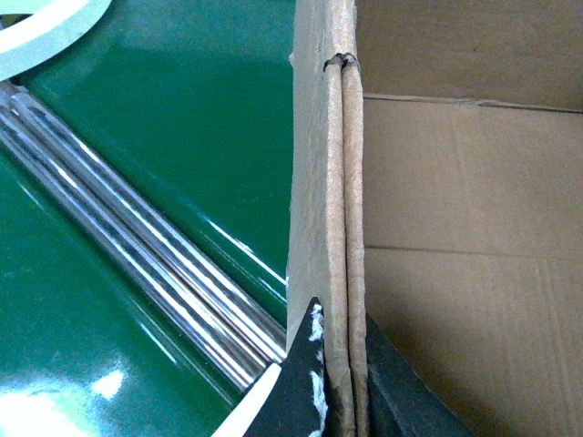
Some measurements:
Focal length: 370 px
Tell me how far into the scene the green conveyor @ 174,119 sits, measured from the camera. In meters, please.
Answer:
0.454 m
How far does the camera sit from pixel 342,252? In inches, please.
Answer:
3.1 in
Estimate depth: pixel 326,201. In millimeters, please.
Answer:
82 mm
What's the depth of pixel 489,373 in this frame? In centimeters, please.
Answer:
24.1 cm
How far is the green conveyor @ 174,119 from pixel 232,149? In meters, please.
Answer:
0.090 m
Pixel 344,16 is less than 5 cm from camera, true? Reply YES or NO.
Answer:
NO
